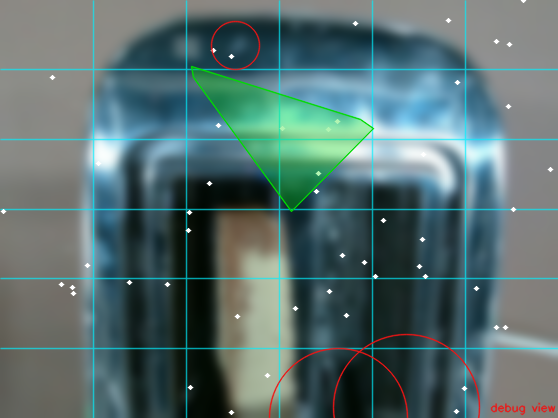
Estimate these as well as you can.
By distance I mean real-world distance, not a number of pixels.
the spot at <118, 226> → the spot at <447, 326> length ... 124 mm
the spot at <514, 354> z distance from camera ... 351 mm
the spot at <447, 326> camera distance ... 170 mm
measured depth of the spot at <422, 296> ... 172 mm
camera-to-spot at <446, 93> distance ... 155 mm
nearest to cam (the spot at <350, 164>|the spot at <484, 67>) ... The spot at <350, 164>
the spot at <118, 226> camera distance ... 161 mm
